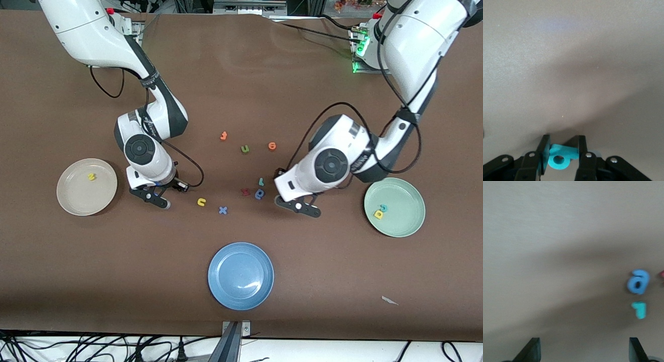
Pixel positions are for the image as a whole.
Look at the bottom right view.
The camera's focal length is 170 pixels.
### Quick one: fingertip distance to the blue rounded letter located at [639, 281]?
~11.7 cm

